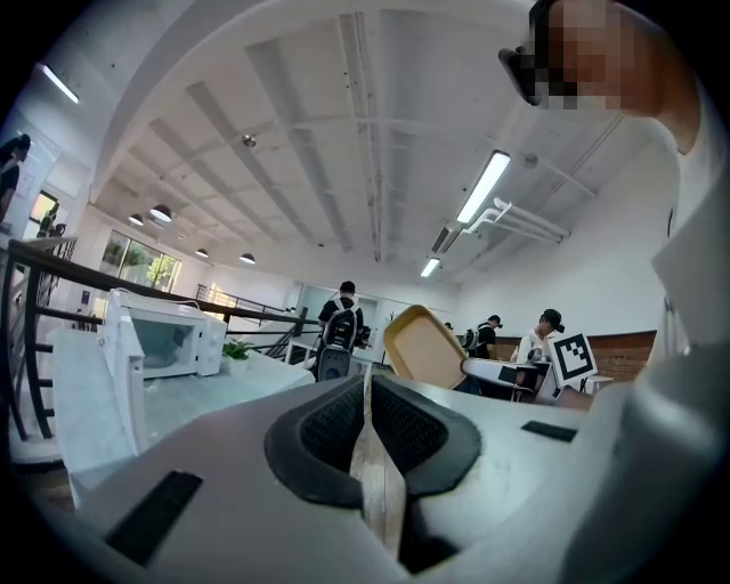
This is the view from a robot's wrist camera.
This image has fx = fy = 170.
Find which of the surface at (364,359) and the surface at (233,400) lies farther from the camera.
The surface at (364,359)
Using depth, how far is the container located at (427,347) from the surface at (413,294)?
About 5.62m
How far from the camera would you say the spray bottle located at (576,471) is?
No spray bottle visible
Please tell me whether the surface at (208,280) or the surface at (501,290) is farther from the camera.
The surface at (208,280)
